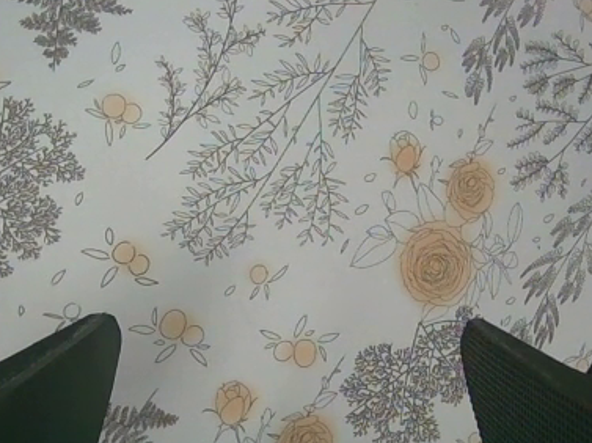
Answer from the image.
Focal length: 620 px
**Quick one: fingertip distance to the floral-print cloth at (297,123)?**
Approx. 5.9 inches.

